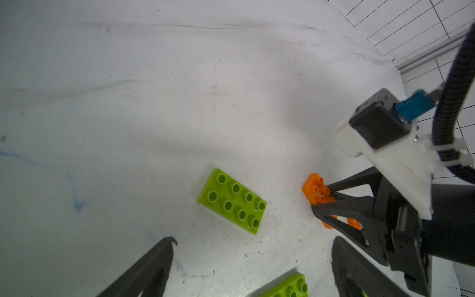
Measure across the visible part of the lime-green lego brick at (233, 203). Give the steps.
Real span ≈ 3.1 cm
Endpoints: (225, 217), (243, 186)
Apparent span = √((243 - 225)² + (217 - 186)²) = 36 px
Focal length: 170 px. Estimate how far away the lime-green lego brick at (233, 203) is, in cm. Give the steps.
Distance from the camera = focal length · real span / apparent span = 170 · 3.1 / 36 = 14.6 cm
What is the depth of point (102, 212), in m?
0.110
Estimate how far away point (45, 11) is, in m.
0.117
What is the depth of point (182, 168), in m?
0.143
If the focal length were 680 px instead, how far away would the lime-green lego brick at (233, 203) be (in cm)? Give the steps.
Distance from the camera = focal length · real span / apparent span = 680 · 3.1 / 36 = 58.6 cm
